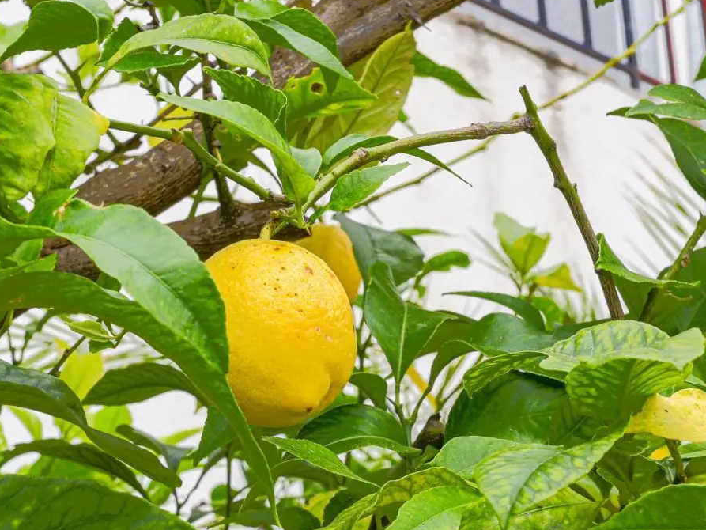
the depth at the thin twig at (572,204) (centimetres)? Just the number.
80.0
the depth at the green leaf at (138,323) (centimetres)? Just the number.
58.3
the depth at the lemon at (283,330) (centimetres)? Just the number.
75.8
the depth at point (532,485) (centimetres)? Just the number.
59.0
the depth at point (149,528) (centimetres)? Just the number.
64.3
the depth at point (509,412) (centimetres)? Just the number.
78.3
